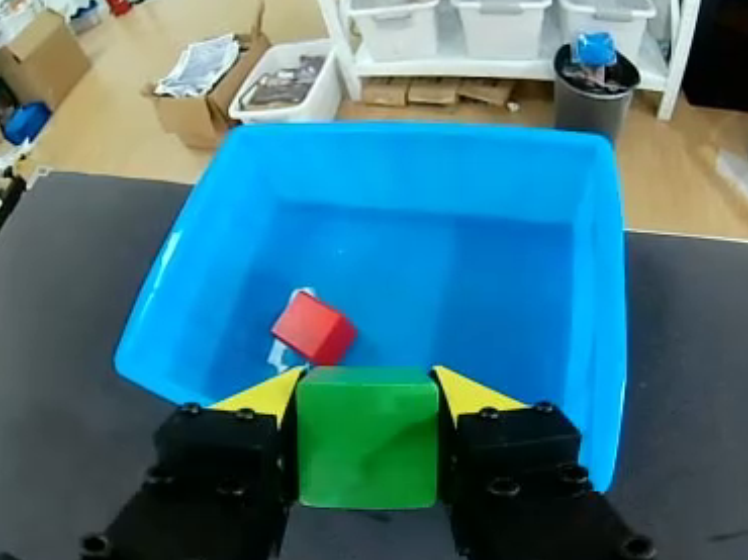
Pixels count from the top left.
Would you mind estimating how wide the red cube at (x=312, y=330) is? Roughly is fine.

4 centimetres

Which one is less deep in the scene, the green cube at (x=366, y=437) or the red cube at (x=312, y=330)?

the green cube

